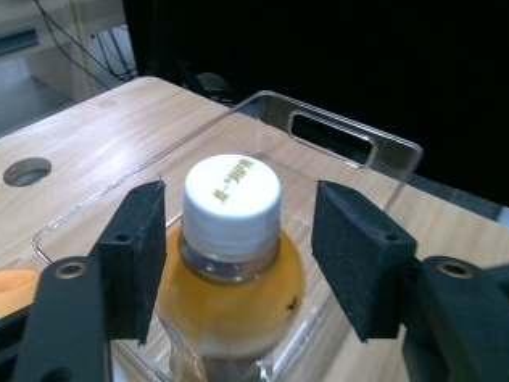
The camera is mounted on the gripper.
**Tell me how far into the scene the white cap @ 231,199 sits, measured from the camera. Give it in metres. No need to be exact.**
0.09m

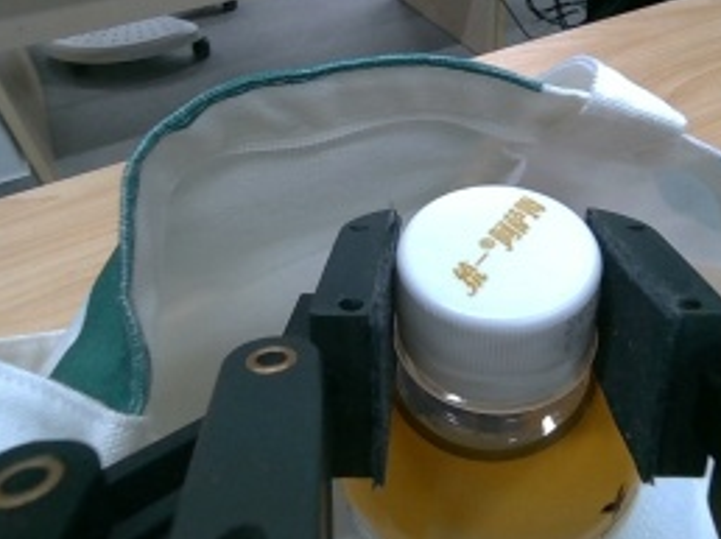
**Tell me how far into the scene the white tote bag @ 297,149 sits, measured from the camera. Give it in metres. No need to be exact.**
0.14m

